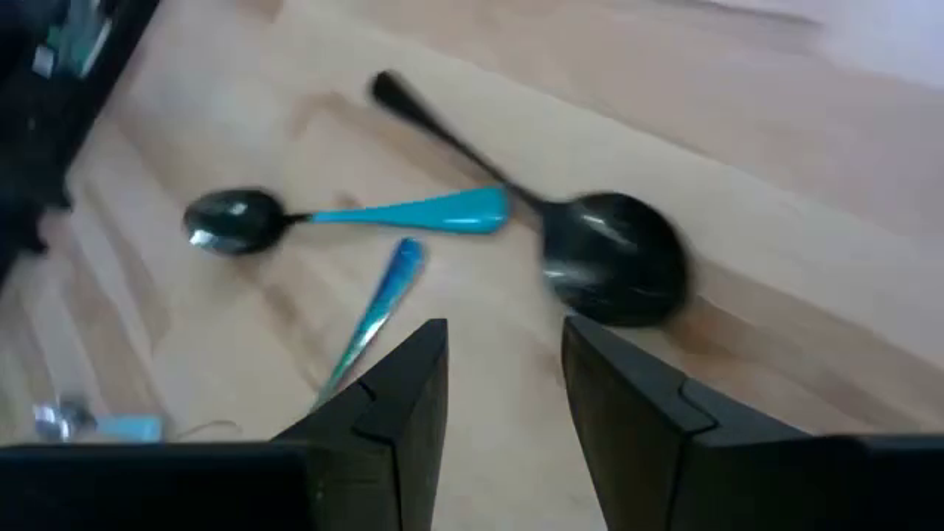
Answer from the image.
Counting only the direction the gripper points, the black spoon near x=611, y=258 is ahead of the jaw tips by 0.055 m.
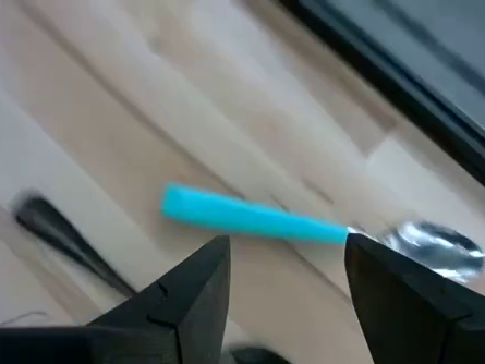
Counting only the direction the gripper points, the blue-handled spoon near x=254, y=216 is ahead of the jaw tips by 0.089 m.
